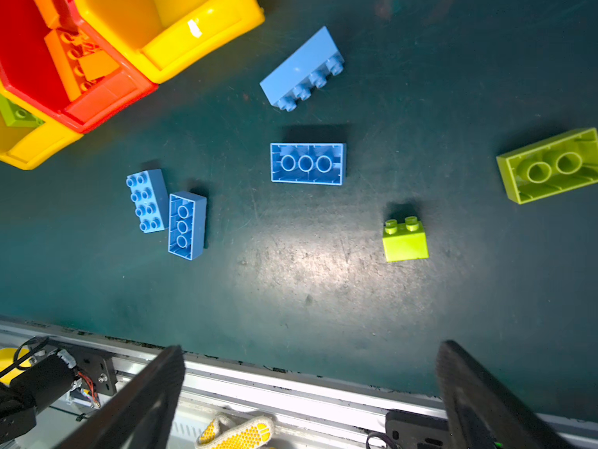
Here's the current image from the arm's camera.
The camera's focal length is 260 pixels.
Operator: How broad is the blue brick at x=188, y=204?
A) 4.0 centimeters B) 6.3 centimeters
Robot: A) 4.0 centimeters
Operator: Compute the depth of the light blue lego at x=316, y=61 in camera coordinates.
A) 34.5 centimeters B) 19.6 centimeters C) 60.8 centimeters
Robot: B) 19.6 centimeters
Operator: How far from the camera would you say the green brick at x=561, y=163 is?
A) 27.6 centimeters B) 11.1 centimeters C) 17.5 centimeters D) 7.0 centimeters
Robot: C) 17.5 centimeters
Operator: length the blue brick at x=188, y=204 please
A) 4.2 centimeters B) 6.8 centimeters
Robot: B) 6.8 centimeters
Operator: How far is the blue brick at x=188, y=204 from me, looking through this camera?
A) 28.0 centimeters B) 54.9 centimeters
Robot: A) 28.0 centimeters
